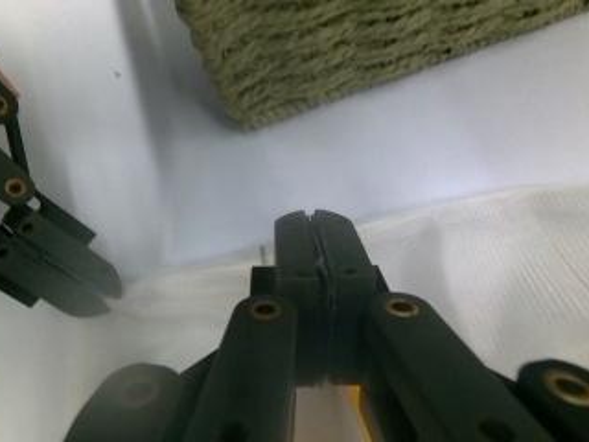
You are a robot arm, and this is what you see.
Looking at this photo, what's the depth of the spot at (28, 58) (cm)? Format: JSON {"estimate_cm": 18.2}
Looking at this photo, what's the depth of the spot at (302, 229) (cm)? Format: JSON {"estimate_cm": 9.4}
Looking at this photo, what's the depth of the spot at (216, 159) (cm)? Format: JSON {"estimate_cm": 15.7}
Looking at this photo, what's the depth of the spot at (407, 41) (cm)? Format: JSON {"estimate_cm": 13.7}
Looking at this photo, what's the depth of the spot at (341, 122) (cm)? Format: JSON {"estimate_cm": 15.7}
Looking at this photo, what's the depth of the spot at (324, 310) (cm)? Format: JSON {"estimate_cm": 7.8}
